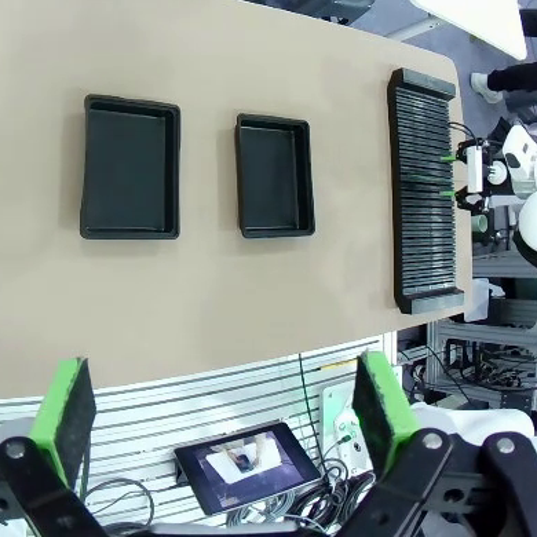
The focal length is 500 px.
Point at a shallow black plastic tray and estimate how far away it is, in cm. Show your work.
Pixel: (132, 137)
Edge pixels: (129, 239), (131, 101)
Apparent span = √((131 − 129)² + (239 − 101)²) = 138 px
Actual span ≈ 18.9 cm
Depth = focal length × actual span / apparent span = 500 × 18.9 / 138 = 68.5 cm
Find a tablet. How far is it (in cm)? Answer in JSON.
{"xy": [240, 468], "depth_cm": 82.0}
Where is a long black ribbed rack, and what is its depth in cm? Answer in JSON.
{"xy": [420, 97], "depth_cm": 96.1}
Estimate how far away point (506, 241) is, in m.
2.633
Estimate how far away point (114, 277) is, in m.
0.666
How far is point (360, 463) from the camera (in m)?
1.005
